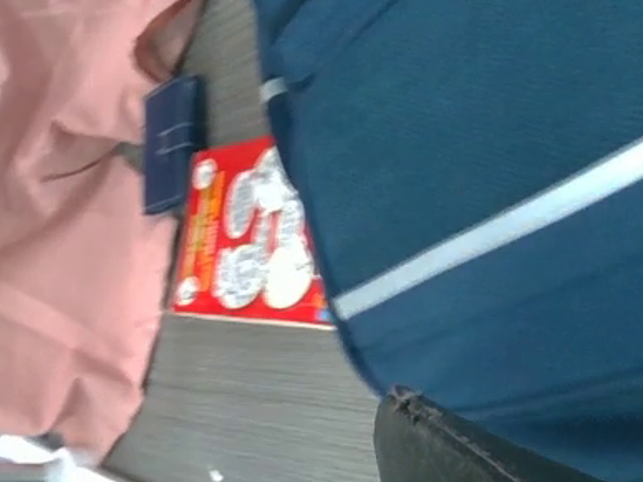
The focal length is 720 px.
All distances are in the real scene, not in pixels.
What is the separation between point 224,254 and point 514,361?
31.2cm

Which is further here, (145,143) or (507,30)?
(145,143)

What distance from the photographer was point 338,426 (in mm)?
437

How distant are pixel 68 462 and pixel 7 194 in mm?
260

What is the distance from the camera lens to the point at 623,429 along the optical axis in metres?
0.223

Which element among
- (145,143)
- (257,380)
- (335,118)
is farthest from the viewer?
(145,143)

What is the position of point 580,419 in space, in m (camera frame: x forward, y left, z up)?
(0.230, -0.076, -0.054)

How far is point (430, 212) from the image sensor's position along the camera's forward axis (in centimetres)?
26.5

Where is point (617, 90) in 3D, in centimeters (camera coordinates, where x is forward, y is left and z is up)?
(22.4, -8.0, 4.1)

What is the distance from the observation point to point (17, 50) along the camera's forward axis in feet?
2.006

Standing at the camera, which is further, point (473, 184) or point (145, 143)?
point (145, 143)

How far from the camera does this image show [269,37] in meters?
0.358

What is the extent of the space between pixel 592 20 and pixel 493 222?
6.3 centimetres

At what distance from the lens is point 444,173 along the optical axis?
10.32 inches

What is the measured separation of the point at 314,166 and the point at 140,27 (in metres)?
0.409

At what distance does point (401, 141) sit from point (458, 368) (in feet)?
0.278

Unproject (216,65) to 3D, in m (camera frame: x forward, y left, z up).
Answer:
(0.594, 0.088, 0.143)

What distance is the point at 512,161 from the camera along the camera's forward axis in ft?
0.805

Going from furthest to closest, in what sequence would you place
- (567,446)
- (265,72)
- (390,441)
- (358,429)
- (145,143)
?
(145,143), (358,429), (265,72), (567,446), (390,441)

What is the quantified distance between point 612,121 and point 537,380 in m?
0.077

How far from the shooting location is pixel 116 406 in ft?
2.015

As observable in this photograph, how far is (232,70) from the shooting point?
57.8cm
